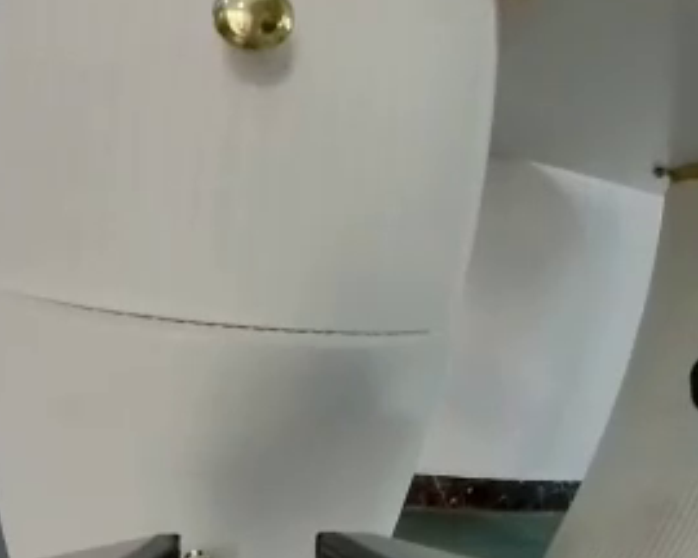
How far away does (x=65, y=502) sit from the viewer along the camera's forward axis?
4.26 inches

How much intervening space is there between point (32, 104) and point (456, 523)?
37.65 inches

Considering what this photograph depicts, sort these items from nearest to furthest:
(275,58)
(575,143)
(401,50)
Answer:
(275,58)
(401,50)
(575,143)

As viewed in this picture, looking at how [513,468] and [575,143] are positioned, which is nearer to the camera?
[575,143]

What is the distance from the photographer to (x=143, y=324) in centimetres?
11.6

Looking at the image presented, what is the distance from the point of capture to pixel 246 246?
0.128 metres

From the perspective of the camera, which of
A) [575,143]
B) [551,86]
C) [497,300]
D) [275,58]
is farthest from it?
[497,300]

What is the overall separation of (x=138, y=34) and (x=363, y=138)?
9.2 centimetres

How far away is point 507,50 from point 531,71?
1.92 inches

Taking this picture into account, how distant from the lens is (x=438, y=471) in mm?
808

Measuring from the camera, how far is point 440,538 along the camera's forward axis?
2.332 ft

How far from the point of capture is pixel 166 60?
12.3 cm

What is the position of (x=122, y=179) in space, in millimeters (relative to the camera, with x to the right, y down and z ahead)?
(-73, -36, 116)

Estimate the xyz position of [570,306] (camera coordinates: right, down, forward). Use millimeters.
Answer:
(475, 45, 826)

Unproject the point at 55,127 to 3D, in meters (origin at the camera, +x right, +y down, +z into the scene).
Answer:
(-0.098, -0.059, 0.111)

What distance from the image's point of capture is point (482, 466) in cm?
83.0

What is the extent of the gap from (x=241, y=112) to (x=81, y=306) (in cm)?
8.8

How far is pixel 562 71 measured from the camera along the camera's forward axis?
1.304 ft

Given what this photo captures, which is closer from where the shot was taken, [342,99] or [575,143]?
[342,99]

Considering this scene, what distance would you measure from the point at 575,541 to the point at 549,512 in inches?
15.15

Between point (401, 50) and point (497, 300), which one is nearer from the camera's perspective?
point (401, 50)

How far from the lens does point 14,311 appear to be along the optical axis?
106 mm

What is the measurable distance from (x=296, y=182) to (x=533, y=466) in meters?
0.982
